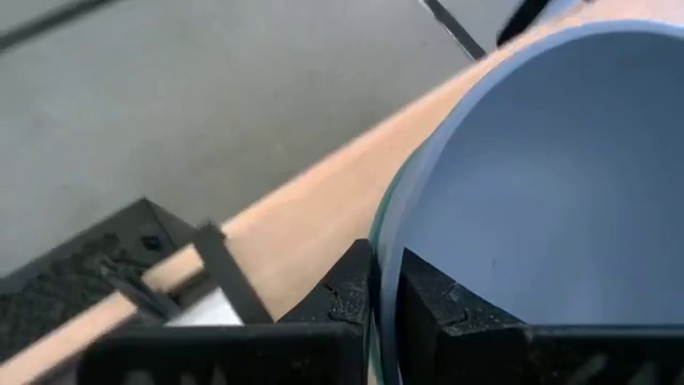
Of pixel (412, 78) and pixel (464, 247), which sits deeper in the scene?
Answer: Pixel (412, 78)
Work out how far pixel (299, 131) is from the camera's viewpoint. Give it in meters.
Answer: 1.26 m
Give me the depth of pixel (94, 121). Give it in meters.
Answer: 1.20 m
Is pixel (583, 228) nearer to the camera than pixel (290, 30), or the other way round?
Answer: Pixel (583, 228)
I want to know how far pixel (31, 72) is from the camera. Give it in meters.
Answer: 1.23 m
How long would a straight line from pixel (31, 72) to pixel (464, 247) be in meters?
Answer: 1.68 m
